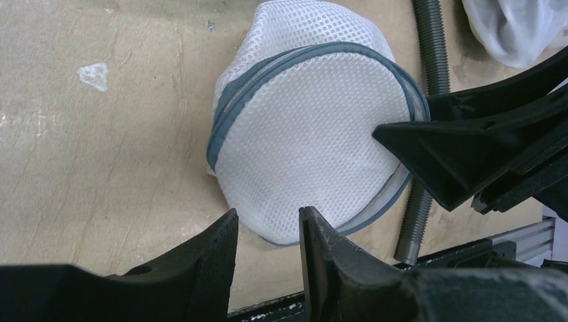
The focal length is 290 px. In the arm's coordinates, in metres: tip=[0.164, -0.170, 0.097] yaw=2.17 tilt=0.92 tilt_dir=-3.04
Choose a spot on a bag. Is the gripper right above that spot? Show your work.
Bag: pixel (314, 85)
Going straight down, the gripper lands at: (233, 196)
Offset right in the picture ≈ 0.040 m
Offset up in the picture ≈ 0.073 m
Picture right, in the arm's axes = (cos(yaw), sin(yaw)) = (cos(2.17), sin(2.17)) = (-0.564, 0.826)
Picture up, in the arm's axes = (-sin(yaw), cos(yaw)) = (-0.826, -0.564)
Move = offset right × picture right + offset up × picture up = 0.040 × (-0.564, 0.826) + 0.073 × (-0.826, -0.564) = (-0.083, -0.008) m
New position = tip + move = (0.164, -0.170) + (-0.083, -0.008) = (0.081, -0.178) m
Length of the move = √((-0.083)² + (-0.008)²) = 0.083 m
Lined up (within 0.02 m)? 0.083 ≥ 0.02, so no
